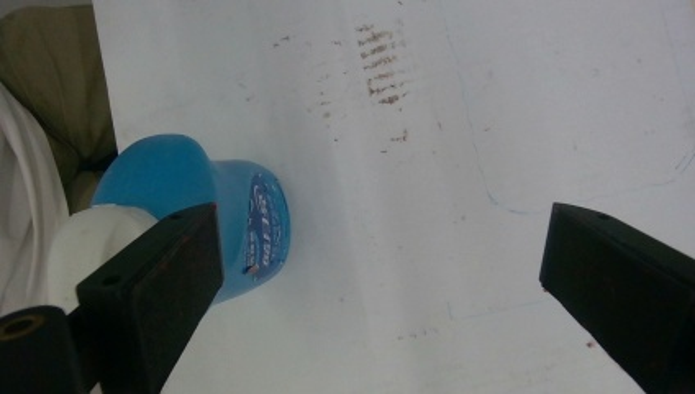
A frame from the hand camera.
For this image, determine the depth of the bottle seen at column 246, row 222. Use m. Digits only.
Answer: 0.186
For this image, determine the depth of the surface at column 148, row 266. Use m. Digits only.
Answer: 0.064
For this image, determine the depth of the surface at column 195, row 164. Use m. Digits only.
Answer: 0.149
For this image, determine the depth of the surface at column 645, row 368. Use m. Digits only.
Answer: 0.068
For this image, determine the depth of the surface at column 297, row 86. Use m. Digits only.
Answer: 0.306
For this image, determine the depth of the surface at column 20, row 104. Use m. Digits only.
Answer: 0.396
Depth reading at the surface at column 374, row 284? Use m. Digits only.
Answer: 0.296
